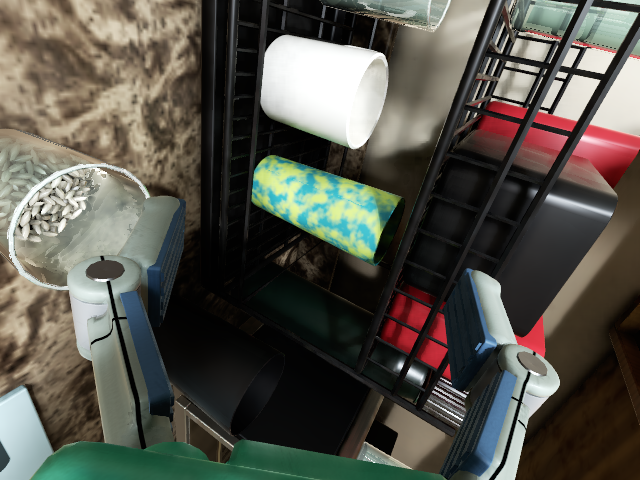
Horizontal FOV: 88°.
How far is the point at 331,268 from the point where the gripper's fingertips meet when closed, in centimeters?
47.2

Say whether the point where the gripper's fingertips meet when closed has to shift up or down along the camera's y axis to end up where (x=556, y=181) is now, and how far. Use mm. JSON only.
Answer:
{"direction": "up", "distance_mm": 46}

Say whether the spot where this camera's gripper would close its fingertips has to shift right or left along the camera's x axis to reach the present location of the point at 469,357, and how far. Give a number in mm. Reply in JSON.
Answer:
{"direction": "right", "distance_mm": 43}

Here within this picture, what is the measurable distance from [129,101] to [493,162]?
25.9 centimetres

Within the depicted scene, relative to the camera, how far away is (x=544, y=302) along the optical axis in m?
0.230

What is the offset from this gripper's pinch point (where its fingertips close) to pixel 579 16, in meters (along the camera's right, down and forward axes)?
(0.124, -0.117, 0.035)

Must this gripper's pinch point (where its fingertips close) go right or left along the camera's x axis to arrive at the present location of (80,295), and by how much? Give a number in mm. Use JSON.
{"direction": "left", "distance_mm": 54}

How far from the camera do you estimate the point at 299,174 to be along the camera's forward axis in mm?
332

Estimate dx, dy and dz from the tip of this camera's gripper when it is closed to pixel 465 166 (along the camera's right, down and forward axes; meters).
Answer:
(0.096, -0.059, 0.097)

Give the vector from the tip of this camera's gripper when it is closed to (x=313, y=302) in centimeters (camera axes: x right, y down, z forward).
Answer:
(-1.0, 7.1, 30.2)

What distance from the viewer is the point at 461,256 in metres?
0.234

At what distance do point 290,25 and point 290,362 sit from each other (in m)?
0.417

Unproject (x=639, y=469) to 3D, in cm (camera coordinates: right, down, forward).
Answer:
(30.2, 21.7, 31.6)

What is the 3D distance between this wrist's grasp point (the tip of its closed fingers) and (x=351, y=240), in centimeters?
18.3

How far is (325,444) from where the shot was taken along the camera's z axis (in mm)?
384

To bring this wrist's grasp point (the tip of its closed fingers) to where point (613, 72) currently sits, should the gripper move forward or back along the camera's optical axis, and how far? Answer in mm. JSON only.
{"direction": "forward", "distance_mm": 36}

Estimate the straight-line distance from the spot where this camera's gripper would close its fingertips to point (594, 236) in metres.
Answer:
0.181

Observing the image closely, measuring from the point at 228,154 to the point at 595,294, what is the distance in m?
0.474

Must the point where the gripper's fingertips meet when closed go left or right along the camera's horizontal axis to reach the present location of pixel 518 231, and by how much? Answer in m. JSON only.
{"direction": "right", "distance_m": 0.124}

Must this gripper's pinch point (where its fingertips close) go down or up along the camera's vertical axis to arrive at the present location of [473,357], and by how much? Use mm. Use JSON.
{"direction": "down", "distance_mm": 25}
